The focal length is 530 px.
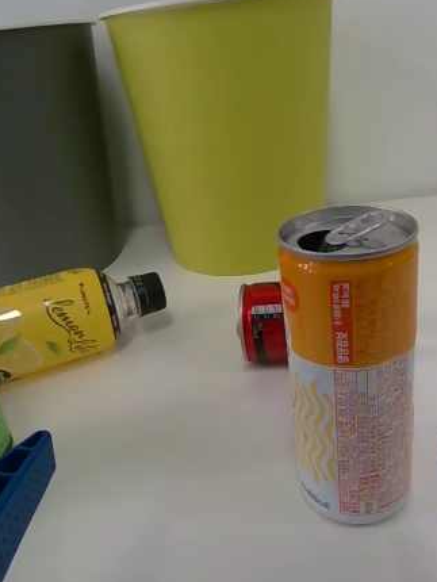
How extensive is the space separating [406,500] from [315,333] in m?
0.10

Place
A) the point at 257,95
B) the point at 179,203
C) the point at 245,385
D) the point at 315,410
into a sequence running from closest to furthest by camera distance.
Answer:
the point at 315,410, the point at 245,385, the point at 257,95, the point at 179,203

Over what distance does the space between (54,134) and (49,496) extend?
31.1cm

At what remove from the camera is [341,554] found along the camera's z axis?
225 millimetres

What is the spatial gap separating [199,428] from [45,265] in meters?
0.27

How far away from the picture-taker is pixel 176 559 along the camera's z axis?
235 millimetres

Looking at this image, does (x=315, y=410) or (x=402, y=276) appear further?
(x=315, y=410)

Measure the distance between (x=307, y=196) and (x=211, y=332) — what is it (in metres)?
0.16

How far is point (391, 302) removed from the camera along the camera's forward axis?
0.18 meters

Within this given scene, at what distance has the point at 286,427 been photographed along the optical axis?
30.1 centimetres

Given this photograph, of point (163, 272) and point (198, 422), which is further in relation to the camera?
point (163, 272)

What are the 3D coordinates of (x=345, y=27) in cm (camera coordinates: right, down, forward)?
(13.4, -27.7, 54.6)

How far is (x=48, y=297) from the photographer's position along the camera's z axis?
36.7cm

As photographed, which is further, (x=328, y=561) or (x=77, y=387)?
(x=77, y=387)

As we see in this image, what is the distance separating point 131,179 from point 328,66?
0.27 m

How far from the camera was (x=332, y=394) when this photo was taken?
7.95 inches

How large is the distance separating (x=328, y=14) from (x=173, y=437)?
0.35 metres

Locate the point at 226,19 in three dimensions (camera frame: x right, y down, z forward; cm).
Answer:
(0.6, -19.5, 37.7)

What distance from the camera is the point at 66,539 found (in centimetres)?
25.4

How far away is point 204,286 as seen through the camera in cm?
48.4

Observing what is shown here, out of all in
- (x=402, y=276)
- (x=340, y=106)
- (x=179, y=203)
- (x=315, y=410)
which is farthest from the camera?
(x=340, y=106)

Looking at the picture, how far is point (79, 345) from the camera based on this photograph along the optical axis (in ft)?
1.23

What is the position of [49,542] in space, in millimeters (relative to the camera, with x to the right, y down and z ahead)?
(-80, 118, 254)
